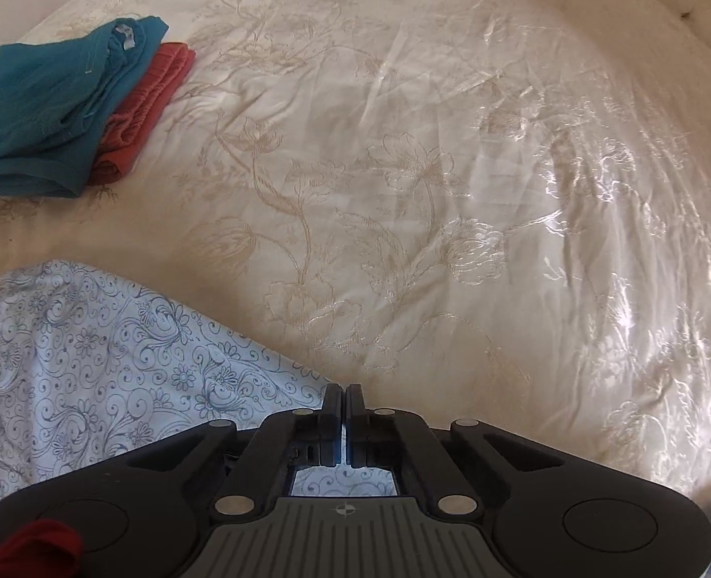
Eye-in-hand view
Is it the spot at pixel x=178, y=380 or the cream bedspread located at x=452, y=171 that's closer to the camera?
The closer one is the spot at pixel x=178, y=380.
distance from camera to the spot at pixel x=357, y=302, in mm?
About 266mm.
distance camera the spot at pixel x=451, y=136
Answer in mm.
Looks like 343mm.
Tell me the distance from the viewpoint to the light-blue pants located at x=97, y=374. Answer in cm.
Close to 21.9cm.
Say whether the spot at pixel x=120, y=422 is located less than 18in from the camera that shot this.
Yep.
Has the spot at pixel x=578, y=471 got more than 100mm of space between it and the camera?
Nope.
